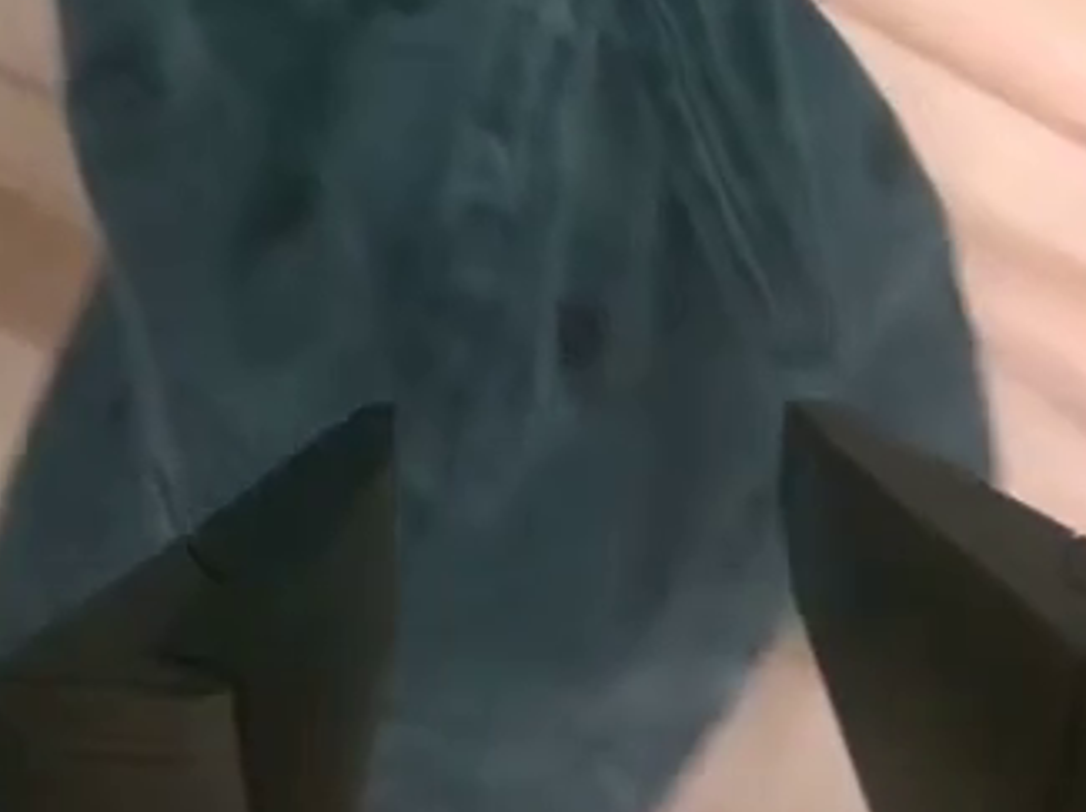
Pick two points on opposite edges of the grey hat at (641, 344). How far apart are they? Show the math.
True size ≈ 16.0 cm
Edge pixels: (98, 288), (976, 379)
Size in the image = √((976 − 98)² + (379 − 288)²) = 883 px
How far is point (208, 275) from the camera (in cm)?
16.3
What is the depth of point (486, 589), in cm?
17.0
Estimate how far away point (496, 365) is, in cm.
16.1
